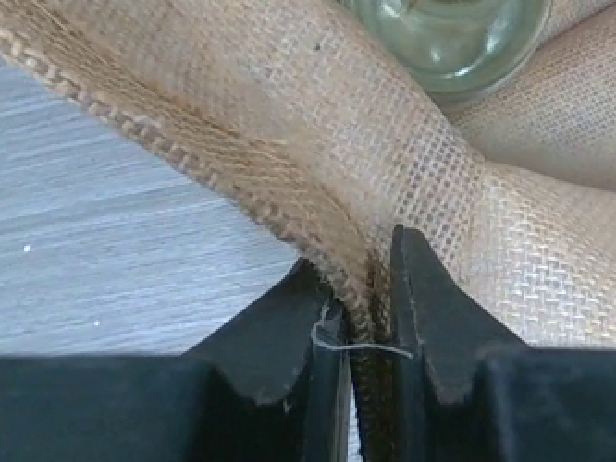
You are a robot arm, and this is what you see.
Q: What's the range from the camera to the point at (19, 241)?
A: About 13.3 inches.
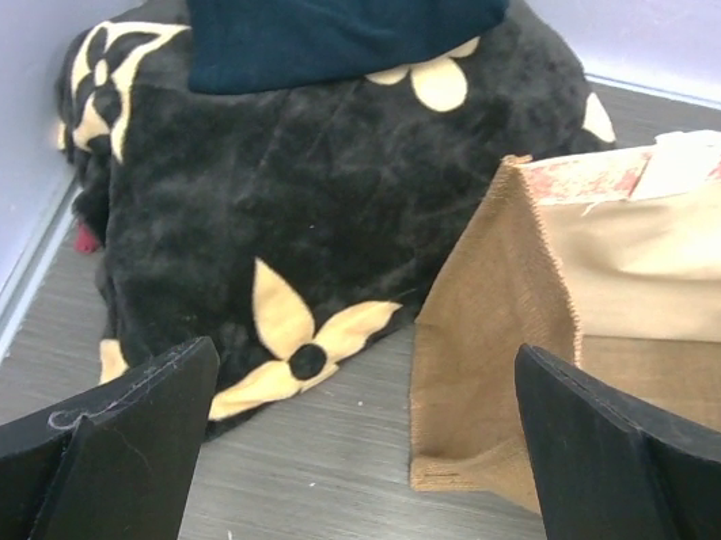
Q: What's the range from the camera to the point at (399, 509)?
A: About 15.6 inches.
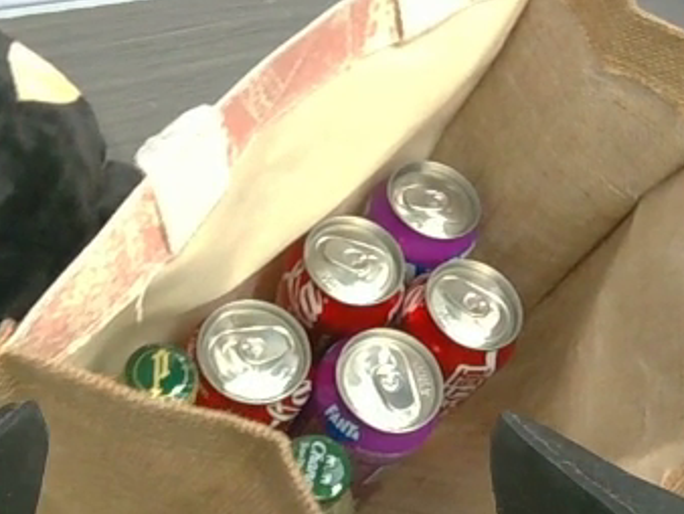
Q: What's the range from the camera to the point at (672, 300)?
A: About 13.7 inches.
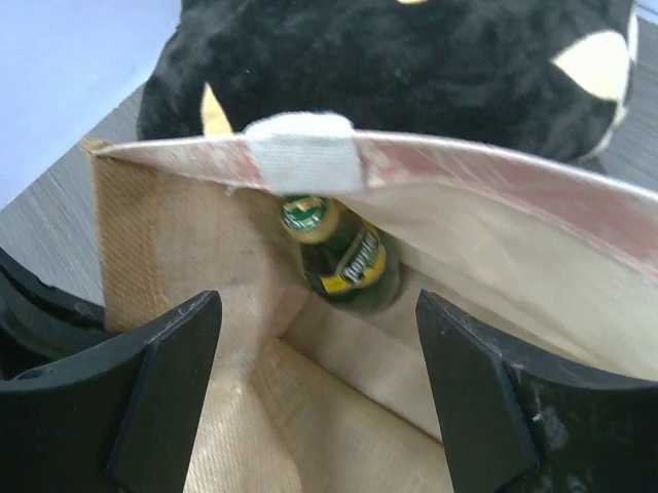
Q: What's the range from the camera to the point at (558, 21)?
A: About 10.5 inches.
